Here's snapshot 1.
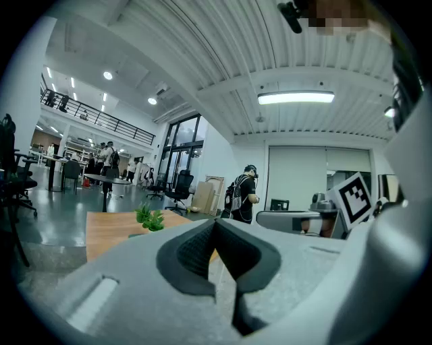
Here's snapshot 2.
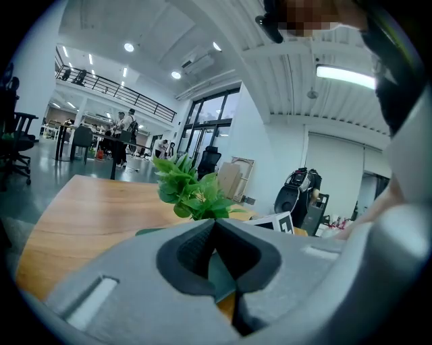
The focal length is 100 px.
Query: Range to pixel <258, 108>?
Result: 2.12 metres
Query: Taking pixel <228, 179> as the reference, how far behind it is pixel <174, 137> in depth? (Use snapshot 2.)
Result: 2.79 metres
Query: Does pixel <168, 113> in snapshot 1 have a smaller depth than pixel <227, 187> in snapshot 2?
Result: no
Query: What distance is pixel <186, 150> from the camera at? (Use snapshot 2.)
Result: 5.34 metres
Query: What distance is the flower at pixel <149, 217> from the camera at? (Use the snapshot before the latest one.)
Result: 0.60 metres
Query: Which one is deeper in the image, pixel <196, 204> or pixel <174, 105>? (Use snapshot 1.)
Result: pixel <174, 105>
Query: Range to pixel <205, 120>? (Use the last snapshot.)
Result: 4.65 metres
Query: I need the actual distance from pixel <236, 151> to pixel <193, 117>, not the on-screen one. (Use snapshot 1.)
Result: 3.62 metres
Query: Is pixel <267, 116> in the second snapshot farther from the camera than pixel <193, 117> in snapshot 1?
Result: no
